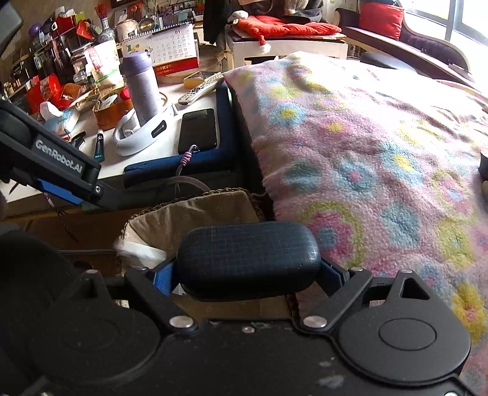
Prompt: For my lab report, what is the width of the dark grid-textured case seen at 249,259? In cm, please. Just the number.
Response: 4.0

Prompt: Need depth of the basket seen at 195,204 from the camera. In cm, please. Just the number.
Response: 29.8

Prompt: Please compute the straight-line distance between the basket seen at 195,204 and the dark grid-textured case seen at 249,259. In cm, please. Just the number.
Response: 20.5

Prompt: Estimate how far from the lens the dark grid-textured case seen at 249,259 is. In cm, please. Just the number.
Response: 10.7

